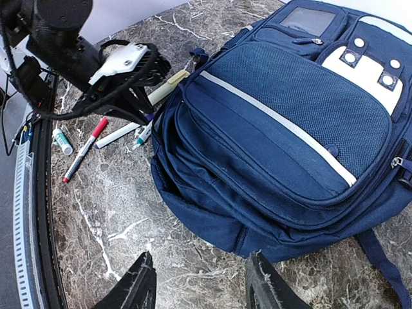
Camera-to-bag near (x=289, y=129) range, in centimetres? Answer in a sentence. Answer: From the viewpoint of this photo, the bag near (x=289, y=129) is 20.6 centimeters away.
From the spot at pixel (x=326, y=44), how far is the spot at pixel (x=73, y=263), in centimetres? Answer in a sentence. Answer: The distance separating the spot at pixel (x=326, y=44) and the spot at pixel (x=73, y=263) is roughly 49.6 centimeters.
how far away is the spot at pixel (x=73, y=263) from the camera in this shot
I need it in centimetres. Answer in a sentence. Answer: The estimated depth of the spot at pixel (x=73, y=263) from the camera is 27.3 centimeters.
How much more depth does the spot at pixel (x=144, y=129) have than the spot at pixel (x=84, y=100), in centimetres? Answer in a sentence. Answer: The distance from the camera to the spot at pixel (x=144, y=129) exceeds that to the spot at pixel (x=84, y=100) by 14.6 centimeters.
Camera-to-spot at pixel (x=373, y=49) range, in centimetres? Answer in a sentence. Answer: The depth of the spot at pixel (x=373, y=49) is 21.8 centimeters.
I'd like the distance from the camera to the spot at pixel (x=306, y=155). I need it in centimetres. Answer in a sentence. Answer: The z-distance from the camera to the spot at pixel (x=306, y=155) is 19.1 centimeters.
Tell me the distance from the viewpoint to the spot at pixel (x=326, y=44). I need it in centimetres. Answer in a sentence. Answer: The spot at pixel (x=326, y=44) is at a depth of 25.2 centimeters.
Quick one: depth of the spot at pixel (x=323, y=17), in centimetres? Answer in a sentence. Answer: The spot at pixel (x=323, y=17) sits 28.4 centimeters from the camera.
